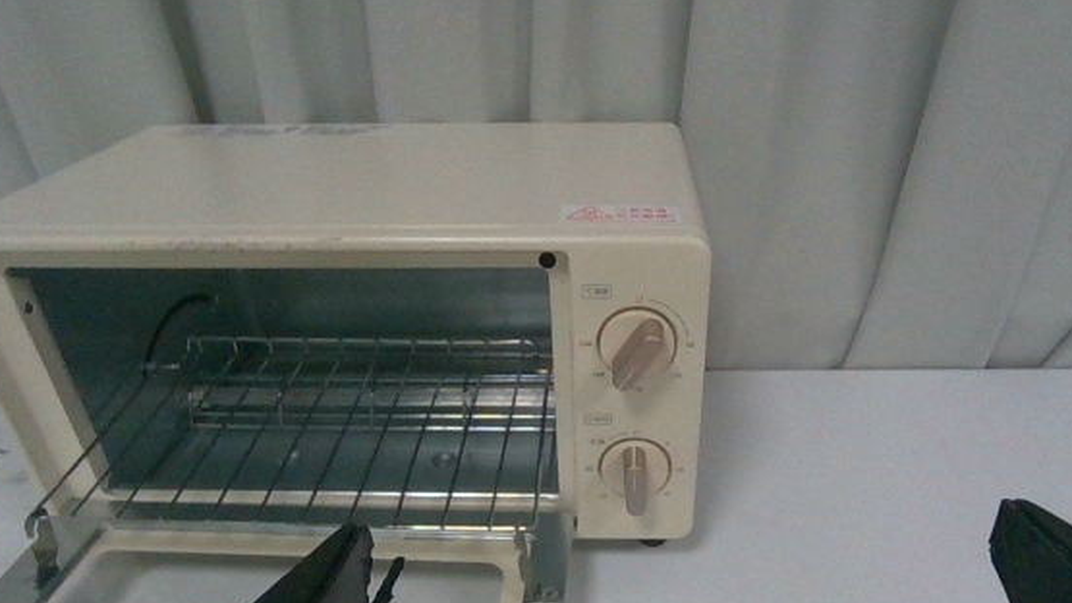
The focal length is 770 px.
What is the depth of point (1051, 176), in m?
0.494
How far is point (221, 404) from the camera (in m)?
0.507
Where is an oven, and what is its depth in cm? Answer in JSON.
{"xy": [255, 337], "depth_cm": 56.3}
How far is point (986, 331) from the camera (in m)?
0.588
